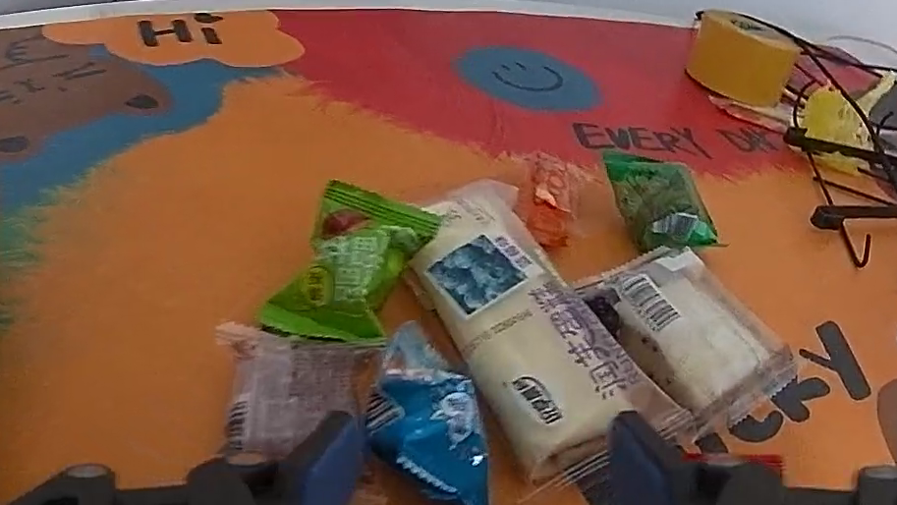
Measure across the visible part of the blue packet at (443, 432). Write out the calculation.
Physical span ≈ 2.9 cm
Opposite edges: (403, 472), (478, 399)
Apparent span = √((478 − 403)² + (472 − 399)²) = 105 px
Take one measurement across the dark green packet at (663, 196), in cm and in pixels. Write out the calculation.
Physical span ≈ 3.8 cm
Opposite edges: (620, 215), (695, 183)
Apparent span = √((695 − 620)² + (215 − 183)²) = 82 px
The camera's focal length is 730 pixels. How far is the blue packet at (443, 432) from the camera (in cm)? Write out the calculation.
Depth = focal length × physical span ÷ apparent span = 730 × 2.9 ÷ 105 = 20.2 cm
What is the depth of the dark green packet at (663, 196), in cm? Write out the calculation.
Depth = focal length × physical span ÷ apparent span = 730 × 3.8 ÷ 82 = 33.8 cm
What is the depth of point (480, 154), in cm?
37.0
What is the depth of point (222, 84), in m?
0.366
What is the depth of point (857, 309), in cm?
34.3
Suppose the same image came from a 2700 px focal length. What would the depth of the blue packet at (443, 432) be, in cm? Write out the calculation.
Depth = focal length × physical span ÷ apparent span = 2700 × 2.9 ÷ 105 = 74.6 cm
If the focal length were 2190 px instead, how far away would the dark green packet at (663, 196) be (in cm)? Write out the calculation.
Depth = focal length × physical span ÷ apparent span = 2190 × 3.8 ÷ 82 = 101.5 cm
